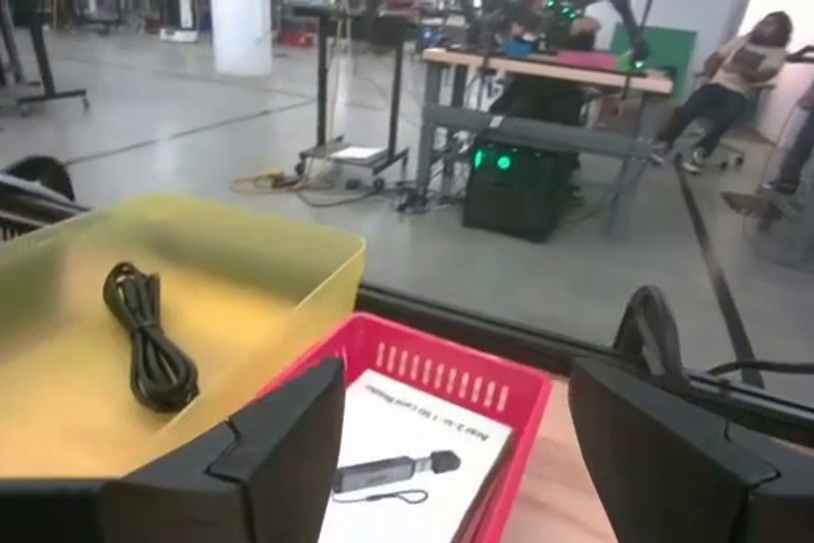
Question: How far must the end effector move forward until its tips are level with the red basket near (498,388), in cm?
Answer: Only counting the approach direction, the red basket near (498,388) is forward of the fingertip plane by 13.3 centimetres.

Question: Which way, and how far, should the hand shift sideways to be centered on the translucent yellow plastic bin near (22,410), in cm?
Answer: To line the gripper up with the translucent yellow plastic bin near (22,410), it needs to move 22.1 centimetres left.

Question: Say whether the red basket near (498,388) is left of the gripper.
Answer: No.

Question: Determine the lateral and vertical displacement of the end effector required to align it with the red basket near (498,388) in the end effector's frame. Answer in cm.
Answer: To center the red basket near (498,388) on the tool axis, the gripper moves 3.4 centimetres right and 8.5 centimetres down.

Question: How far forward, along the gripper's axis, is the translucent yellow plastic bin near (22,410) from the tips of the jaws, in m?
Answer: Looking down the gripper's axis, the fingertips are behind the translucent yellow plastic bin near (22,410) by 0.139 metres.

